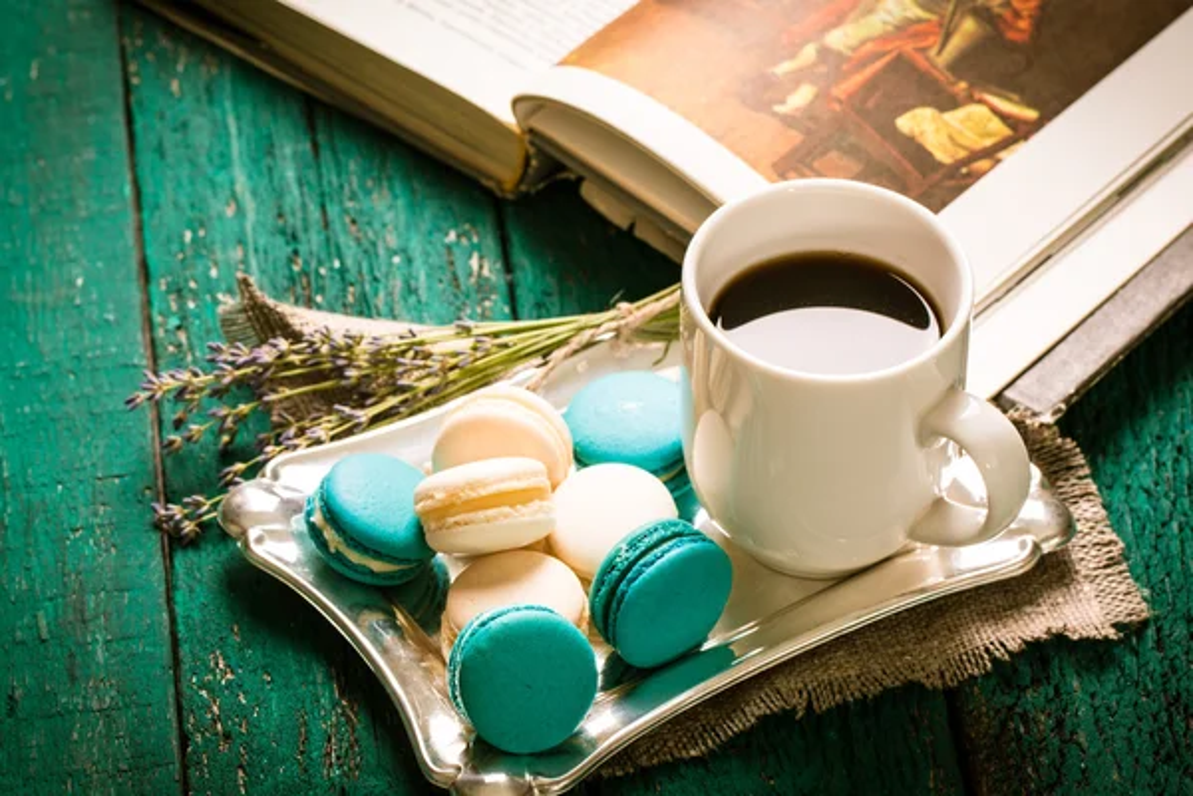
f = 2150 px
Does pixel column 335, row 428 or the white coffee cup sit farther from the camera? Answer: pixel column 335, row 428
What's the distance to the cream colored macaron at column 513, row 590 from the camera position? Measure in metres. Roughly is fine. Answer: 0.63m
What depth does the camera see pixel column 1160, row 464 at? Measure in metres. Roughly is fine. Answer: 0.71m
